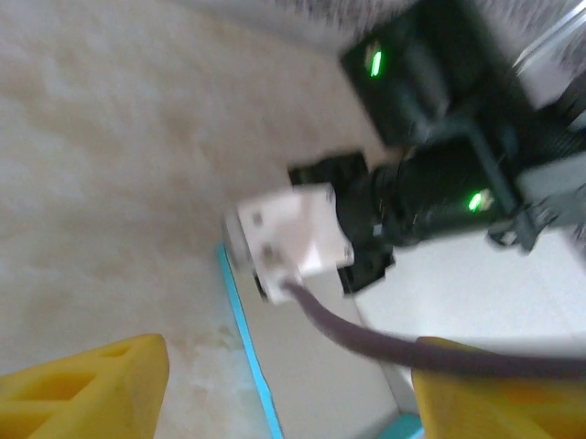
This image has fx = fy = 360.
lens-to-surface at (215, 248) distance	12.6 inches
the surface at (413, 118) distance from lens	7.0 inches
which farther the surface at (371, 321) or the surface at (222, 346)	The surface at (371, 321)
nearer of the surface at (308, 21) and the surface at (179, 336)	The surface at (179, 336)
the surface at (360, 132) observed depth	21.0 inches
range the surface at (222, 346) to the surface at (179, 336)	1.4 inches
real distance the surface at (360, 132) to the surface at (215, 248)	12.4 inches
